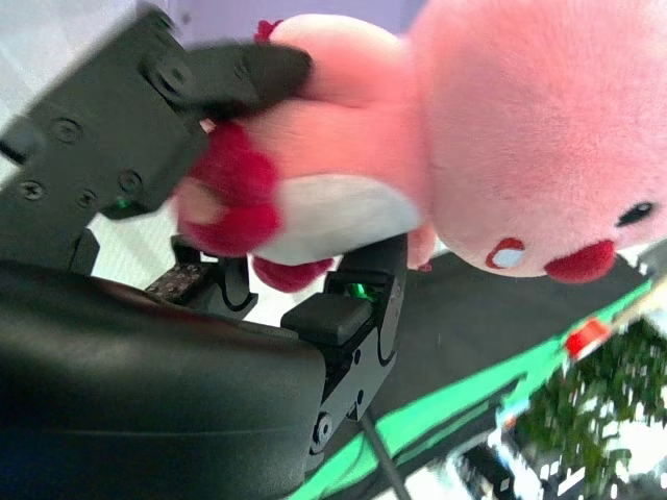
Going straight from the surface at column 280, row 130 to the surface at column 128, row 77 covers 3.3 centimeters.
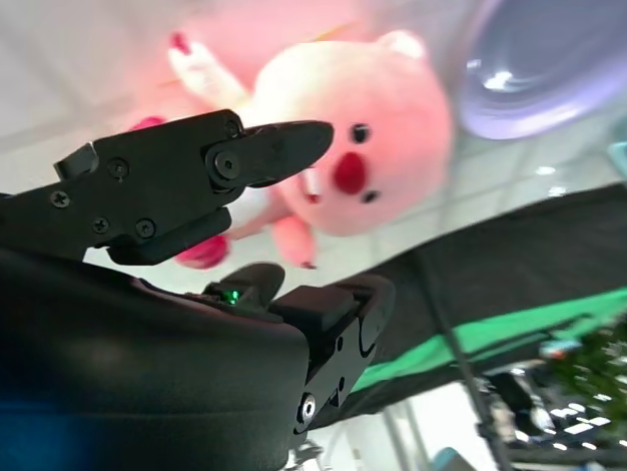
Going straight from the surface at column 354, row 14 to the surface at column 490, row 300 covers 70.0 centimeters.
